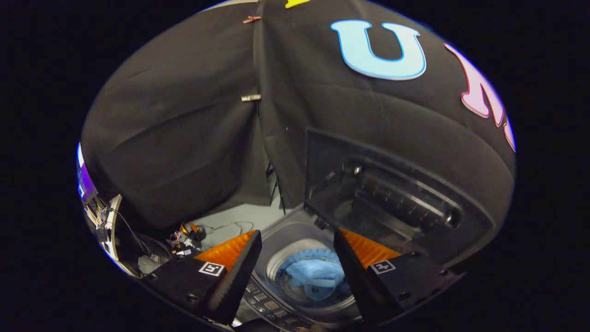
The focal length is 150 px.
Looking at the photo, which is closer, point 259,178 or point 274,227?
point 274,227

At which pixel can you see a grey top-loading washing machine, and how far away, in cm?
[295,228], 32.7 cm

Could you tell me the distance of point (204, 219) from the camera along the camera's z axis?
1.12 meters

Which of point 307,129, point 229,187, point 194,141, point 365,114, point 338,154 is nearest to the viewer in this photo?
point 338,154

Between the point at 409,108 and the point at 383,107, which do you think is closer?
the point at 409,108

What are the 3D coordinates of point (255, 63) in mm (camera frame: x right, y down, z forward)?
(-239, -688, 593)

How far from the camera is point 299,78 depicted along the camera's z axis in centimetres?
55.2

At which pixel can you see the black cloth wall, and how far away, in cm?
(184,129), 59.7 cm

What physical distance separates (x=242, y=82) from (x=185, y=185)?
2.616 ft

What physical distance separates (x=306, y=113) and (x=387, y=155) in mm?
567

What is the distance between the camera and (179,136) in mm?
596

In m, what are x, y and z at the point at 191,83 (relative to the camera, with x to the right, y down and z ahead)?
(-0.537, -0.508, 0.473)

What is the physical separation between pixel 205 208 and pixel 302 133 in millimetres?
978

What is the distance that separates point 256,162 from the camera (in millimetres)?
1022

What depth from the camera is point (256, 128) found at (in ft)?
2.84

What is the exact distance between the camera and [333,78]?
0.45 m

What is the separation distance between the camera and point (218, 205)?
45.72 inches

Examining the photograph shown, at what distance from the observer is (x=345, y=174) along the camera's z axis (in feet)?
0.75

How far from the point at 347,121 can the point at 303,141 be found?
0.986ft

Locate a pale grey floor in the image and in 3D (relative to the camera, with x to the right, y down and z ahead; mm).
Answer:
(239, 216), at (-511, 444, 1188)

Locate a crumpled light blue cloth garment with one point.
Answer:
(311,274)
